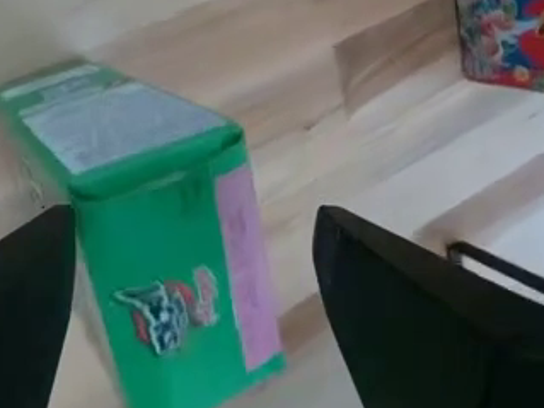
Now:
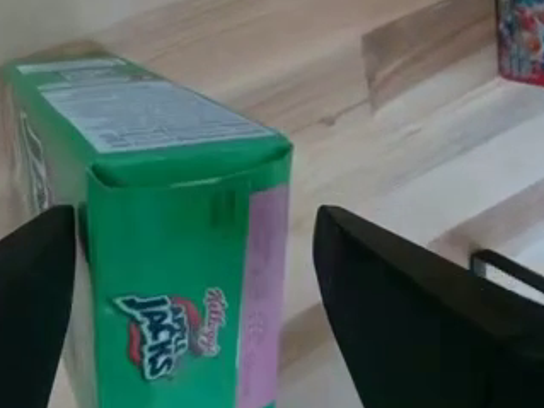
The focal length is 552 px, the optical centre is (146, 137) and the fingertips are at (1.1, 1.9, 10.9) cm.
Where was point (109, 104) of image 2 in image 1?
[82, 120]
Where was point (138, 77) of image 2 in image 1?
[110, 84]
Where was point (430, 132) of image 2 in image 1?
[404, 131]
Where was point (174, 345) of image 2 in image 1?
[176, 322]
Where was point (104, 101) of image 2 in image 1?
[78, 117]
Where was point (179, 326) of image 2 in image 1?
[177, 305]
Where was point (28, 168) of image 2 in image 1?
[25, 181]
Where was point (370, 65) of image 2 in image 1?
[344, 72]
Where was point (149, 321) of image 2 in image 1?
[148, 306]
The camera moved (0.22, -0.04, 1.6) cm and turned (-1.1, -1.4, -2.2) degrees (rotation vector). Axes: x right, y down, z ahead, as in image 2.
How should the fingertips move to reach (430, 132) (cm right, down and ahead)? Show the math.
In image 1: (404, 131)
Lens distortion: small
With the camera's turn undone = (404, 131) rotated by (1.1, 1.4, 2.2) degrees = (421, 131)
Disparity in x = 421 - 430 = -9 px, too small to triangulate
Depth by eye ~ 28.6 cm
Right of the camera = (x - centre x) * depth / focal length = (430 - 146) * 28.6 / 552 = 14.7 cm
Down from the camera = (y - centre y) * depth / focal length = (132 - 137) * 28.6 / 552 = -0.3 cm
From the fingertips = (right, down, depth) - fingertips = (14.7, -0.3, 28.6) - (1.1, 1.9, 10.9) = (13.6, -2.2, 17.7) cm
If I closed now, would that point be between the fingertips? no
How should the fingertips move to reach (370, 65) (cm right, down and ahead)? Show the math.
In image 1: (344, 72)
Lens distortion: small
With the camera's turn undone = (344, 72) rotated by (1.1, 1.4, 2.2) degrees = (362, 69)
Disparity in x = 362 - 370 = -8 px, too small to triangulate
Depth by eye ~ 26.0 cm
Right of the camera = (x - centre x) * depth / focal length = (370 - 146) * 26.0 / 552 = 10.6 cm
Down from the camera = (y - centre y) * depth / focal length = (65 - 137) * 26.0 / 552 = -3.4 cm
From the fingertips = (right, down, depth) - fingertips = (10.6, -3.4, 26.0) - (1.1, 1.9, 10.9) = (9.5, -5.3, 15.1) cm
If I closed now, would that point be between the fingertips? no
